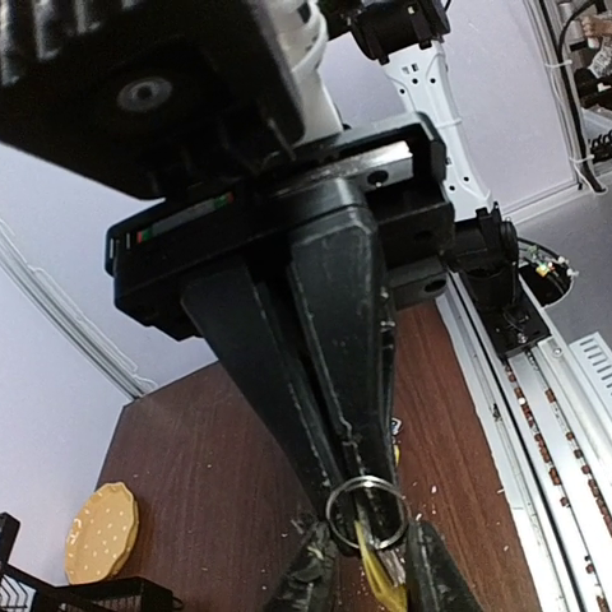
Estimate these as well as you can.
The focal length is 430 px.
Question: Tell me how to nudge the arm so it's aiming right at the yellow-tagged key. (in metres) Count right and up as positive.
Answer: 0.004, -0.004

